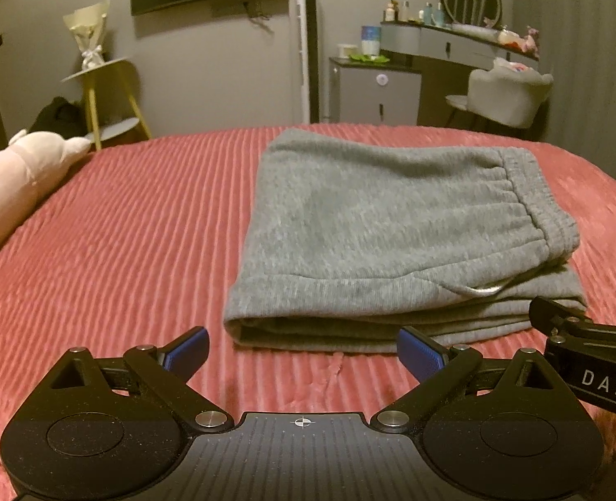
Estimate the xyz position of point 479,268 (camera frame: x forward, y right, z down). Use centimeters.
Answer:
(20.1, 12.5, 1.3)

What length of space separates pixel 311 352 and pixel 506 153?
291mm

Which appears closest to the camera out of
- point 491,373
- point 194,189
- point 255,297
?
point 491,373

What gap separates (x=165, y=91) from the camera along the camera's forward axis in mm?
1656

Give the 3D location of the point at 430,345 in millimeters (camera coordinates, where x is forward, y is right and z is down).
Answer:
(107, 46, 36)

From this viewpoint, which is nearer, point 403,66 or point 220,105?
point 403,66

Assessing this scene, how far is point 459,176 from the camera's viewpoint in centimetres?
29.0

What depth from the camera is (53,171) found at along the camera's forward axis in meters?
0.424

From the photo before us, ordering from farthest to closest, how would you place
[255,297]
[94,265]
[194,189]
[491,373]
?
[194,189], [94,265], [255,297], [491,373]

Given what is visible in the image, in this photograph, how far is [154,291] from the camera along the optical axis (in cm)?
26.8

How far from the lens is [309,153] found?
32.6 centimetres

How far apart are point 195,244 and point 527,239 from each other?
12.75 inches

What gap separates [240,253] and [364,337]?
15.1 centimetres

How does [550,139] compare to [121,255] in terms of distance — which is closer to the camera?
[121,255]

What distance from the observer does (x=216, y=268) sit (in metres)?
0.289

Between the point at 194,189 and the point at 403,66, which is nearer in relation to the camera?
the point at 194,189

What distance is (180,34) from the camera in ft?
4.740

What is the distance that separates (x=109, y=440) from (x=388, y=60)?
1.733 m

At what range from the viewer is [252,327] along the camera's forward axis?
0.735 feet

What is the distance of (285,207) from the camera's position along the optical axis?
25.7cm

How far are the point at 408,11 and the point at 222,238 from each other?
1811 millimetres

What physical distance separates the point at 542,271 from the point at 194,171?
1.540ft

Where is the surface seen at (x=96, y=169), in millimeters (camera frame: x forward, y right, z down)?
(489, -412, -160)
